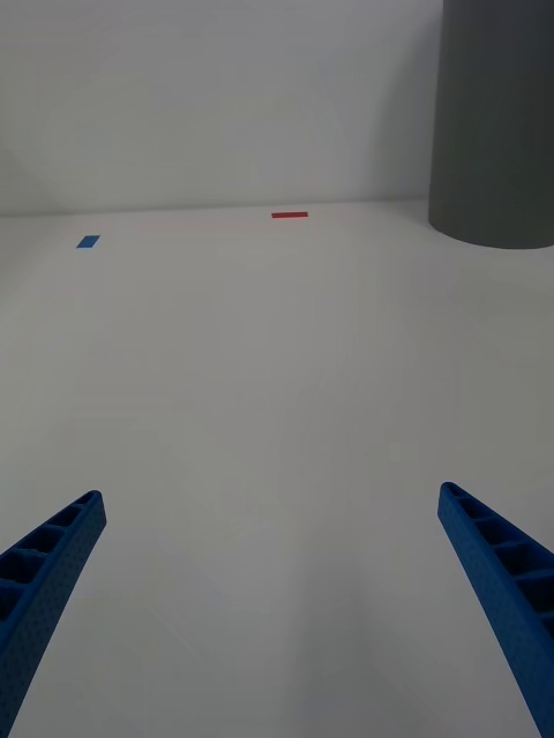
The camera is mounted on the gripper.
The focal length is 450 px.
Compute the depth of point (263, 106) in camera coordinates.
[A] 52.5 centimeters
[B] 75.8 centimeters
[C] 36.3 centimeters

A

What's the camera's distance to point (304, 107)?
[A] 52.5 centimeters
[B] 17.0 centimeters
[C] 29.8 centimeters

A

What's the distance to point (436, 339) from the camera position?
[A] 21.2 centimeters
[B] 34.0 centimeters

B

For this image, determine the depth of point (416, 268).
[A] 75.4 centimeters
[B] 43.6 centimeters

B

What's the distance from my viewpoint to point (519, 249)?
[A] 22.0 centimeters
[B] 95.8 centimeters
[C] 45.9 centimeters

C

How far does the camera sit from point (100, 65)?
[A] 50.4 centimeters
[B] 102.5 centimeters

A

